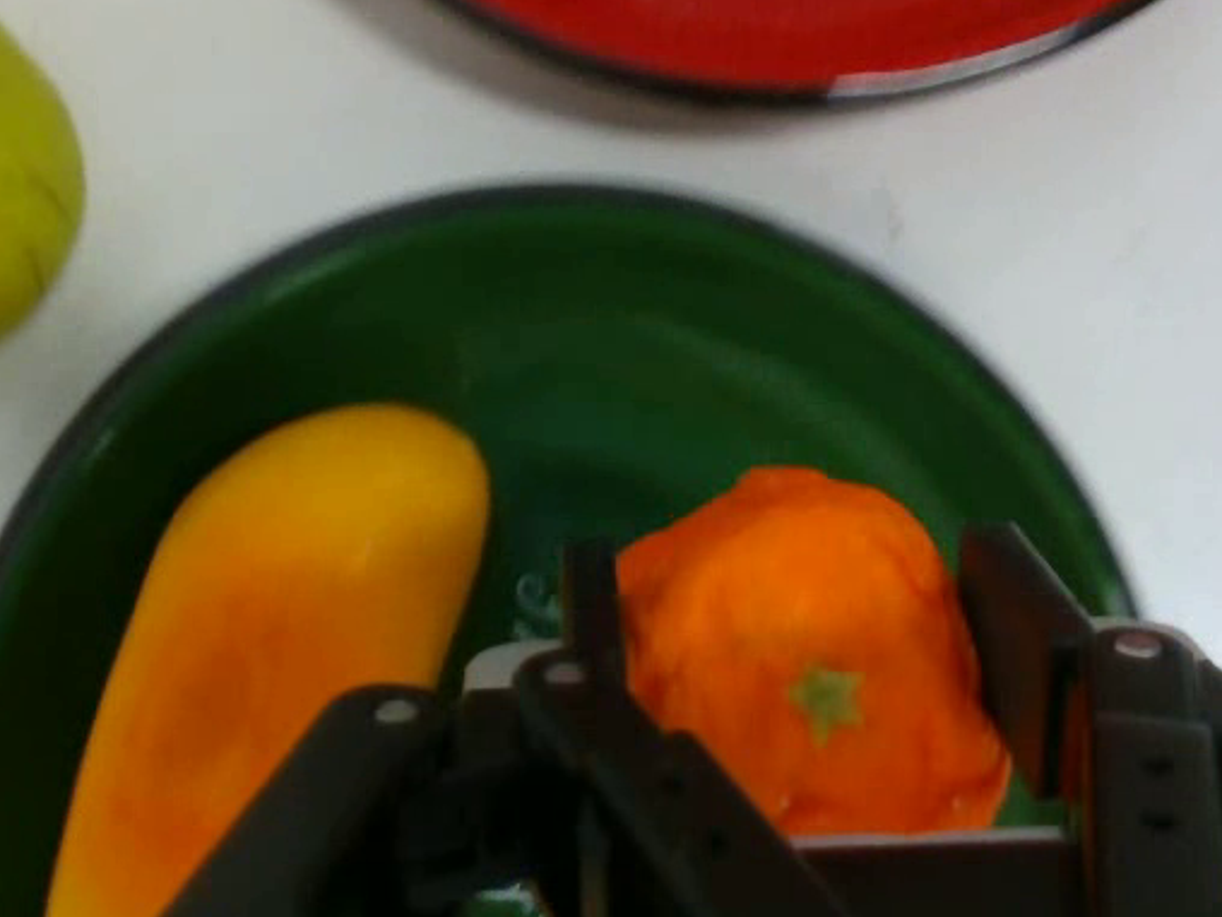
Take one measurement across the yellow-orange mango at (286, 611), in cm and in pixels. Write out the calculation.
Real size ≈ 9.7 cm
Endpoints: (65, 818), (470, 441)
Size in pixels = √((470 - 65)² + (818 - 441)²) = 553 px
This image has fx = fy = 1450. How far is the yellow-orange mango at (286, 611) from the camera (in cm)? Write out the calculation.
Depth = focal length · real size / size in pixels = 1450 · 9.7 / 553 = 25.4 cm
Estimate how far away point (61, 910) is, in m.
0.25
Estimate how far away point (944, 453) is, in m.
0.28
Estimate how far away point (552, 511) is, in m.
0.29
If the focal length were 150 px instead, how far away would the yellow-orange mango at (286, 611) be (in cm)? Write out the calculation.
Depth = focal length · real size / size in pixels = 150 · 9.7 / 553 = 2.6 cm
